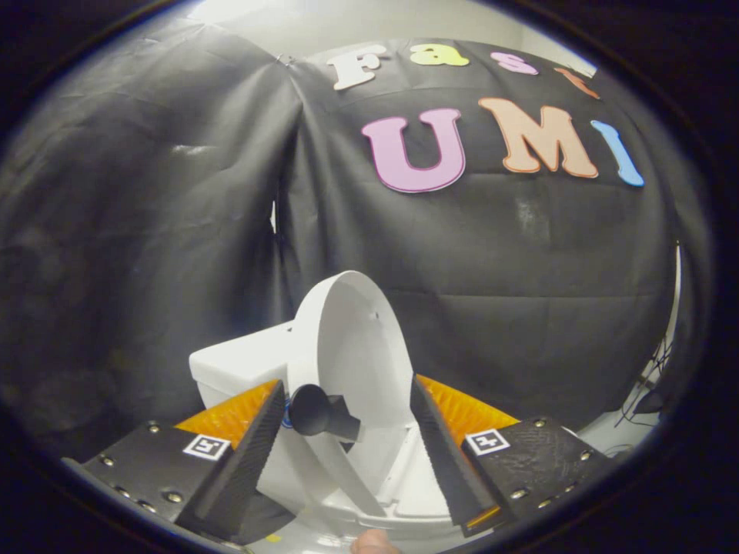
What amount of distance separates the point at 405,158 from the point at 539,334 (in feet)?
2.342

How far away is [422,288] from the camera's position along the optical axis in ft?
2.329

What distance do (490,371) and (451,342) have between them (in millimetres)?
163

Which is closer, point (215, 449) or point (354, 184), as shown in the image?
point (215, 449)

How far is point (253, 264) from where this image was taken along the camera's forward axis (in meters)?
0.586

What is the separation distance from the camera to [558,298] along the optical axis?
0.554 metres

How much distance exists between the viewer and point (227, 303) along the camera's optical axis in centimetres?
51.4

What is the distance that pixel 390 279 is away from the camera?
744mm

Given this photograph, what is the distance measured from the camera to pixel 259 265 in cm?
59.9

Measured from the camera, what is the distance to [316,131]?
77.6 centimetres

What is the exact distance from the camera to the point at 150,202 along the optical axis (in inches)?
15.70

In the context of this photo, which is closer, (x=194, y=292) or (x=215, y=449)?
(x=215, y=449)

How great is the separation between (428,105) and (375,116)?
196 millimetres

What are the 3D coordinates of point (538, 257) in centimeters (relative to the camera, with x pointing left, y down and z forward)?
(-46.5, -6.6, 58.1)

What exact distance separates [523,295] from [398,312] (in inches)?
14.57

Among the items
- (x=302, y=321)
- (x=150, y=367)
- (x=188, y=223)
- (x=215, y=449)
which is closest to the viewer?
(x=215, y=449)

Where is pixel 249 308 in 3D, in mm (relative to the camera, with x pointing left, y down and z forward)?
(289, 87, 554)
